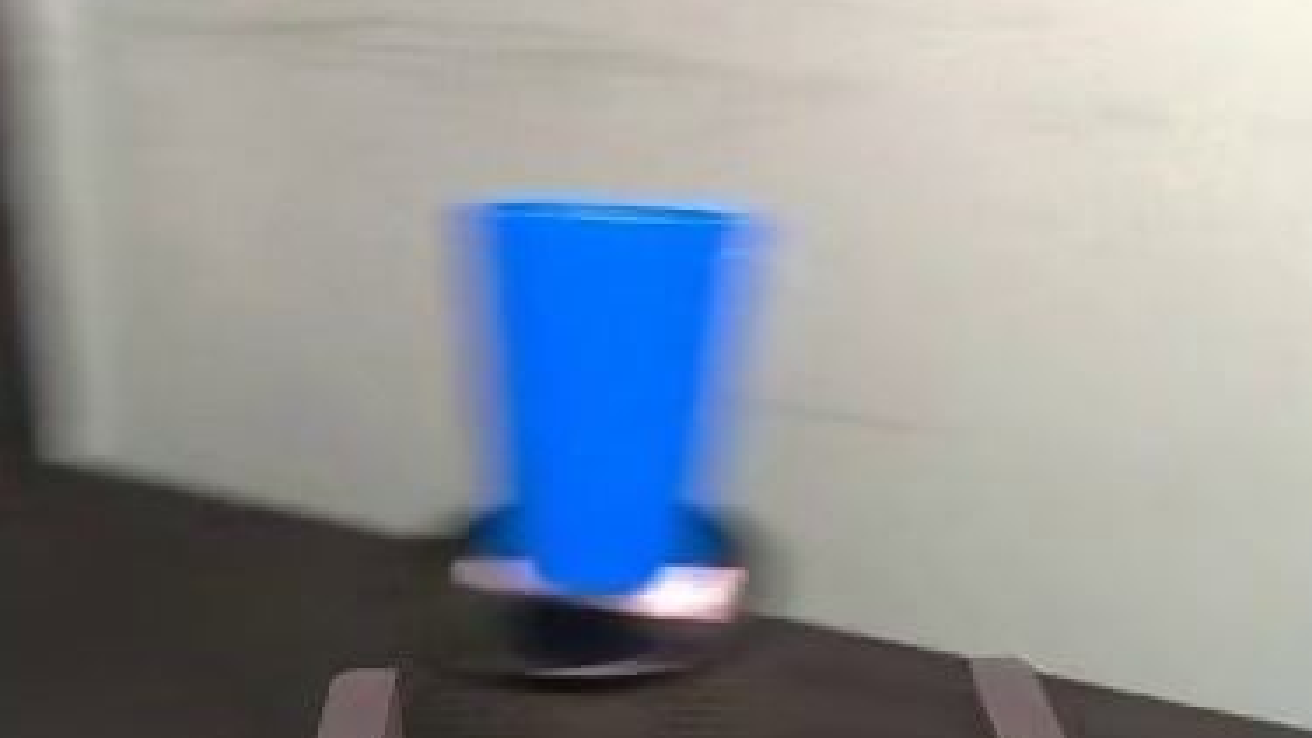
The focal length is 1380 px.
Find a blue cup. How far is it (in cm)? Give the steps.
Pixel: (607, 295)
Edge pixels: (491, 398), (718, 398)
Size in the image = 718 − 491 = 227 px
Actual size ≈ 4.9 cm
Depth = focal length × actual size / size in the image = 1380 × 4.9 / 227 = 29.8 cm
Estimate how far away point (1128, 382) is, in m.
0.705
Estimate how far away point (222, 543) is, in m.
0.547
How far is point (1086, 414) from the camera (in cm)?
71.9
